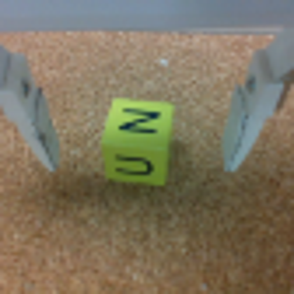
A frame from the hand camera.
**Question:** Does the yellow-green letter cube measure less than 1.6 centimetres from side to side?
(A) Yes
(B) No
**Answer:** B

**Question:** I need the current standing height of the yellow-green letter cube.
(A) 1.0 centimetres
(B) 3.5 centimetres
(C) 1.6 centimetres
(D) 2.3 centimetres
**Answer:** B

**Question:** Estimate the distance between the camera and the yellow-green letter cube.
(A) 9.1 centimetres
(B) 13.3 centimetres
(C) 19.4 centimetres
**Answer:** C

